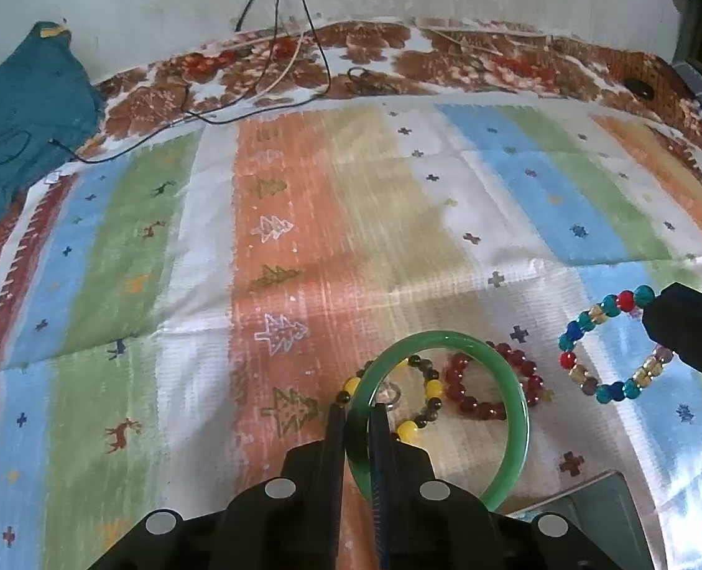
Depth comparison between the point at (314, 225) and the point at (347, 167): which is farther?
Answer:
the point at (347, 167)
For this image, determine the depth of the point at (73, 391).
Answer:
26.1 cm
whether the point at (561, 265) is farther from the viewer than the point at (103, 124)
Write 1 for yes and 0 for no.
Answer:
0
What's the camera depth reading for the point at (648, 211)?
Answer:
41.2 cm
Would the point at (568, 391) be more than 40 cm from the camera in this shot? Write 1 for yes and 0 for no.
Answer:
0
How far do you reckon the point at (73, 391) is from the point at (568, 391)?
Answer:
41.5 cm
